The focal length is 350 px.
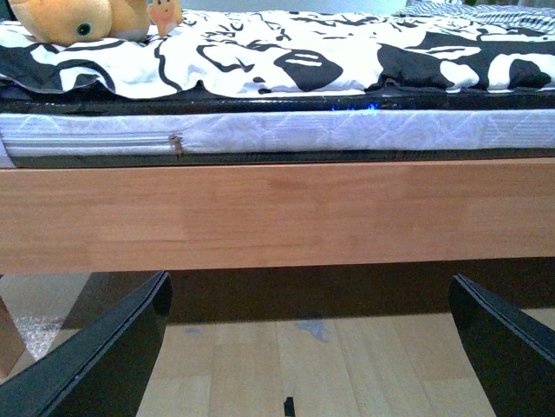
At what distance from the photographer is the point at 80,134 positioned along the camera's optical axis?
40.7 centimetres

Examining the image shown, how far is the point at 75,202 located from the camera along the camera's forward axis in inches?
17.86

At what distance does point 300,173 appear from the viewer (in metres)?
0.458

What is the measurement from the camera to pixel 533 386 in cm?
7.1

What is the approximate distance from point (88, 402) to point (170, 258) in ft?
1.521

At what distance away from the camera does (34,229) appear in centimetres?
46.5

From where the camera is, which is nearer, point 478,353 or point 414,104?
point 478,353

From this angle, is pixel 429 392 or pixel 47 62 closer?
pixel 47 62

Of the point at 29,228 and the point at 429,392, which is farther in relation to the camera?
the point at 429,392

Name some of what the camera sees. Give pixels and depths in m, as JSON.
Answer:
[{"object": "bed", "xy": [277, 213], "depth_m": 0.484}, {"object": "toy", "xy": [74, 17], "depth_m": 0.447}]

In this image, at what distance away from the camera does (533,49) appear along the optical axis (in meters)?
0.487

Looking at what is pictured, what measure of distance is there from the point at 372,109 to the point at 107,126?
1.056 ft

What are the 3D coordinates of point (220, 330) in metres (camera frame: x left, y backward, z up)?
(0.121, -0.737, -0.249)

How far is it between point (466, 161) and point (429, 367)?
411mm

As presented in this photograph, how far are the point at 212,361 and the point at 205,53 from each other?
534 millimetres

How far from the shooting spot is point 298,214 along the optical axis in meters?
0.487

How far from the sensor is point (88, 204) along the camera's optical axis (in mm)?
456

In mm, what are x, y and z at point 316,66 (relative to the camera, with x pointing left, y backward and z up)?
(-50, -444, 189)
